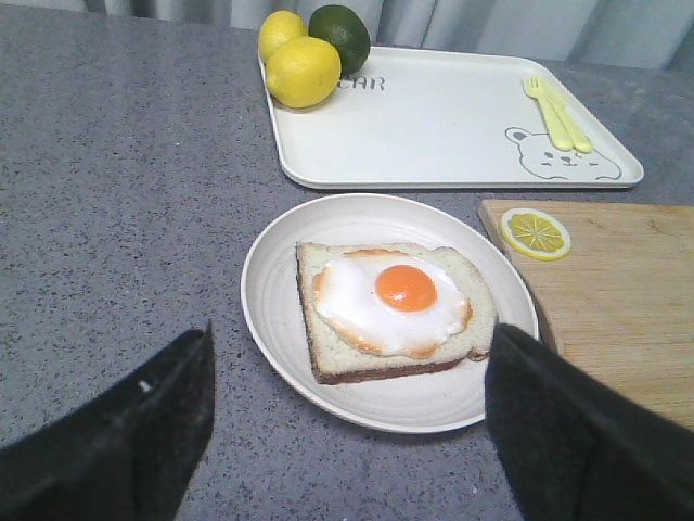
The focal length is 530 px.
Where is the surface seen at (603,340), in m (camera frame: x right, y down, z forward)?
(0.177, 0.072, 0.370)

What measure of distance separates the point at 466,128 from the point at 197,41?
0.323 m

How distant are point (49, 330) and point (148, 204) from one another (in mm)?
123

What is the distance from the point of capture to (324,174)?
0.475 meters

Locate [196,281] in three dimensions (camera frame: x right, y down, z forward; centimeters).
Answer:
(-10.2, 3.0, 35.9)

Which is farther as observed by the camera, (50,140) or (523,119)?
(523,119)

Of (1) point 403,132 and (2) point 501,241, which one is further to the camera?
(1) point 403,132

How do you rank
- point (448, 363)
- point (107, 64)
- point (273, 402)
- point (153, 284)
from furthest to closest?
point (107, 64)
point (153, 284)
point (448, 363)
point (273, 402)

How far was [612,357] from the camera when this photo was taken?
360 millimetres

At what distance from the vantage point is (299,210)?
38.9cm

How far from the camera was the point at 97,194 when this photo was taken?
403mm

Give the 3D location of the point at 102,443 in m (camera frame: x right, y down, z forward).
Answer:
(-0.031, 0.027, 0.069)

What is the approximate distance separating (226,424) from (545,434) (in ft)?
0.776

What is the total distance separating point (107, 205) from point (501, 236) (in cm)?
30.5

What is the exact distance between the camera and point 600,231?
18.06 inches

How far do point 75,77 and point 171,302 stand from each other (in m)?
0.302

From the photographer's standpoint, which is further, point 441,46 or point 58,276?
point 441,46

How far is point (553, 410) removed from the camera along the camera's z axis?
84 millimetres

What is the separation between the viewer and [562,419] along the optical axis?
0.082 meters

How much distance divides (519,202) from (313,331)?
24.2 cm

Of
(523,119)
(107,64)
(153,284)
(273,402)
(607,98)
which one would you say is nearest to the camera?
(273,402)

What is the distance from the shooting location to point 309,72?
1.671 feet

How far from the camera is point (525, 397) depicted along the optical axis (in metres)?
0.092
